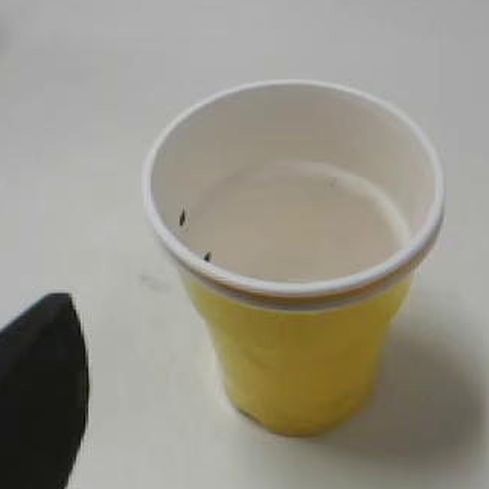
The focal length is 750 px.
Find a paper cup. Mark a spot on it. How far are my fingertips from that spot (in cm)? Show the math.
Where the fingertips would meet: at (308, 354), depth: about 12.1 cm
Paper cup: at (293, 194), depth: about 20.5 cm
Ahead = object depth - fingertip depth = 20.5 - 12.1 = 8.4 cm
Right of the fingertips: about -0.5 cm
Down from the fingertips: about -2.6 cm
Distance = sqrt(ahead^2 + right^2 + down^2) = sqrt(8.4^2 + (-0.5)^2 + (-2.6)^2) = 8.8 cm
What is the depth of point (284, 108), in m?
0.194
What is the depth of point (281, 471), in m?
0.206
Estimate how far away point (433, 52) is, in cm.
34.1
